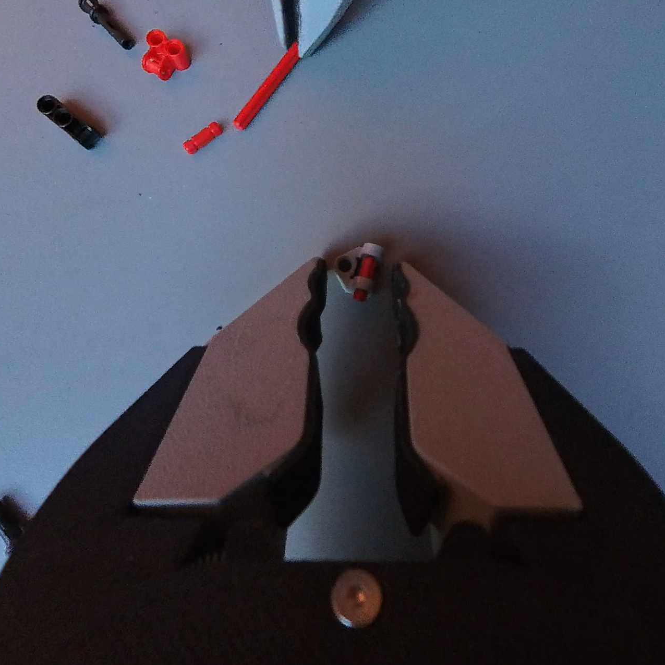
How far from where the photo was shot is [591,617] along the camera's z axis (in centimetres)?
4.8

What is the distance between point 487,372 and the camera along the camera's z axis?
3.39 inches

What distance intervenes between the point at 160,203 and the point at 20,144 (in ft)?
0.19

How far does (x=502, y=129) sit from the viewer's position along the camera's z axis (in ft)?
0.51

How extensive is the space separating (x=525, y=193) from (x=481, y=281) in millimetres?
40

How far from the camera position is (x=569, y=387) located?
14.7 cm

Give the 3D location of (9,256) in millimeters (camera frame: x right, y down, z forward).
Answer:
(-116, -29, 160)

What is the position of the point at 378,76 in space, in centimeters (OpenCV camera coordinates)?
(1.9, -10.3, 16.0)

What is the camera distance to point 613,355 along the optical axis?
14.7 centimetres

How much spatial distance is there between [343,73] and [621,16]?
11.9 centimetres

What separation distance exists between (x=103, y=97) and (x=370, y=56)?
0.11 meters

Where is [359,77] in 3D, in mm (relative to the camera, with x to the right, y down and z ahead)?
(11, -102, 160)

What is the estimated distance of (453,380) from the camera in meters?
0.09

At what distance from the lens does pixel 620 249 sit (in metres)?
0.15

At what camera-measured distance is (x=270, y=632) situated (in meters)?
0.05

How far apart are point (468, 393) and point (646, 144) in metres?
0.15

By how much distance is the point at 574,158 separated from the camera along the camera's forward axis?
0.15 meters
